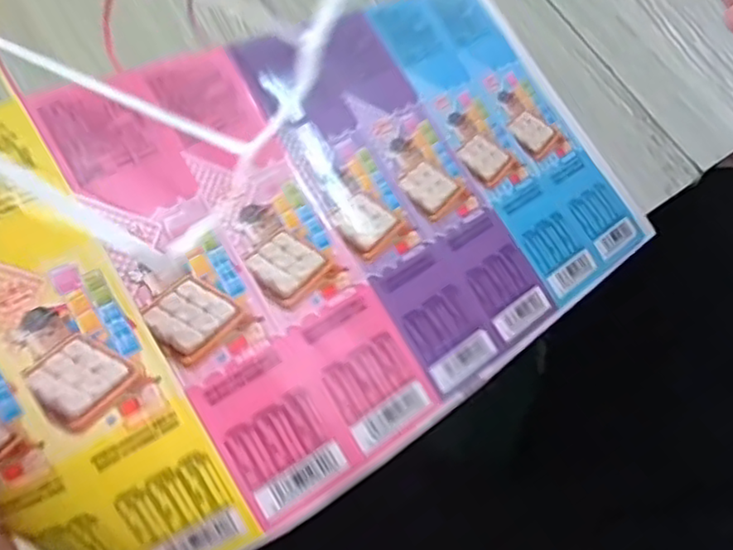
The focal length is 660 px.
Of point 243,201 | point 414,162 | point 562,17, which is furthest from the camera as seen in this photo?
point 562,17

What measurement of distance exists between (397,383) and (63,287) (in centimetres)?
12.7

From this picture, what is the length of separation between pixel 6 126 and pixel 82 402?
98mm

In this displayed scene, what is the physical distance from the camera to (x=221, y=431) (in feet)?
0.805

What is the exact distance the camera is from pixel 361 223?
27.9cm

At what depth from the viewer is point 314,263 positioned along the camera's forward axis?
26.5cm

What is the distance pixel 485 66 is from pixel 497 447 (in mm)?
282

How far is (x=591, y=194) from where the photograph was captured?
0.345m

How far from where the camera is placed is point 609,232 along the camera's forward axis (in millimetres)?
340

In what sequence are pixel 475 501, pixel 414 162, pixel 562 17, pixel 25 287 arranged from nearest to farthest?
1. pixel 25 287
2. pixel 414 162
3. pixel 562 17
4. pixel 475 501

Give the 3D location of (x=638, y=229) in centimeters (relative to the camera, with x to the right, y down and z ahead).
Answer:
(14.9, -2.5, 35.1)

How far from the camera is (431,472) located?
0.498m

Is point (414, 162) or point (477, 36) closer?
point (414, 162)

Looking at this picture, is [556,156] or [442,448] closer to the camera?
[556,156]

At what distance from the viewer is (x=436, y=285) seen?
0.286 m

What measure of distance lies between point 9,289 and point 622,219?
0.285 m

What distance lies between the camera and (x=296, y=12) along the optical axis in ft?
1.342

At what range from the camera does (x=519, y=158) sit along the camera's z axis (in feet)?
1.086

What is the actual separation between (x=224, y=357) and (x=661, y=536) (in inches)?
13.45

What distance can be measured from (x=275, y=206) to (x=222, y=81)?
0.057 m

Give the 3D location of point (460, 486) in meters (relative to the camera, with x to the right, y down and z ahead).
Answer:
(0.070, 0.152, 0.494)

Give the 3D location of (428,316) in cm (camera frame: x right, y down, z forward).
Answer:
(2.7, 1.7, 28.0)

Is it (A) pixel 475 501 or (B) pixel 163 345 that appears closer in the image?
(B) pixel 163 345
